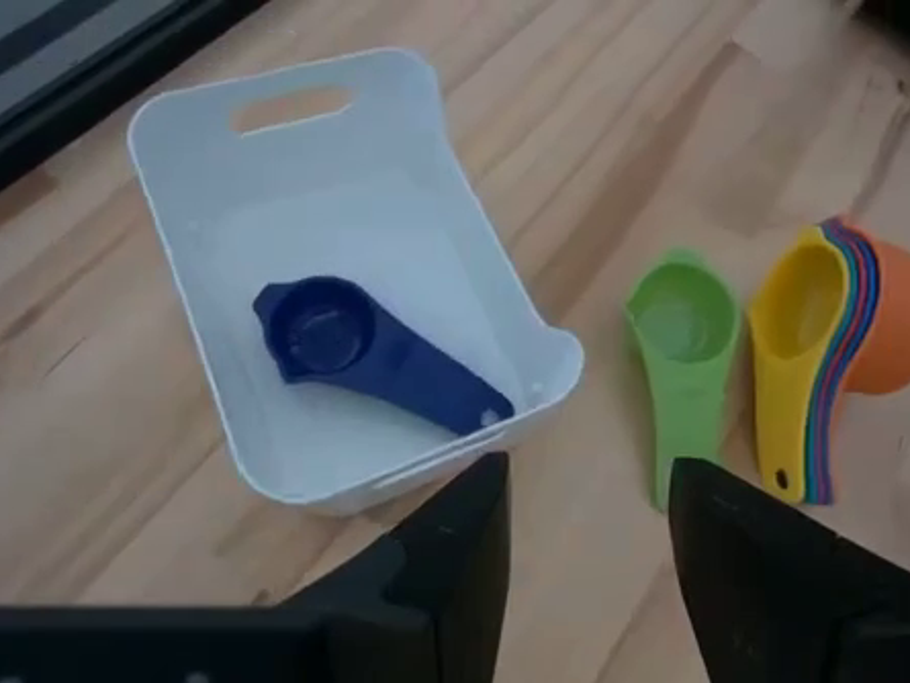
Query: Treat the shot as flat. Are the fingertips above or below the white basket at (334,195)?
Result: Below.
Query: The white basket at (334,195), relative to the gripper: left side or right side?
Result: left
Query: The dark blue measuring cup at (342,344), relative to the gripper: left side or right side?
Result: left
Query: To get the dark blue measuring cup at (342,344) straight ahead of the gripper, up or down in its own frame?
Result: down
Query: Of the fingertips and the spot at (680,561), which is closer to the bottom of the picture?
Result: The spot at (680,561).
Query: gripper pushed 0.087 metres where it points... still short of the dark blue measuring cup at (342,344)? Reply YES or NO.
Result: YES.
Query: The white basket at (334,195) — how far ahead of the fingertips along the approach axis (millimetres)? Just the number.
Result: 280
